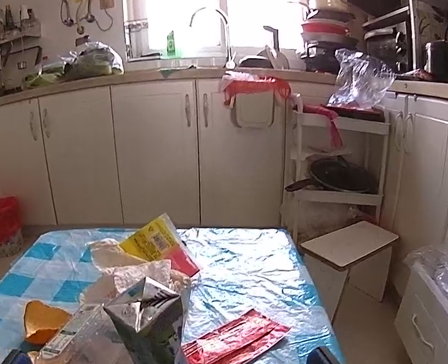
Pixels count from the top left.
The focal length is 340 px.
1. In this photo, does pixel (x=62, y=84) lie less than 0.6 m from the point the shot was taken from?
No.
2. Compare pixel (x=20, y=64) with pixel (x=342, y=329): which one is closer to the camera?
The nearer one is pixel (x=342, y=329).
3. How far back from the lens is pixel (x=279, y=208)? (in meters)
1.5 m, roughly.
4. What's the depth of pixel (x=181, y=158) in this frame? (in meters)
Roughly 1.4 m.
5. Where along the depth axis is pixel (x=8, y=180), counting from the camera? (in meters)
Roughly 1.5 m from the viewpoint.
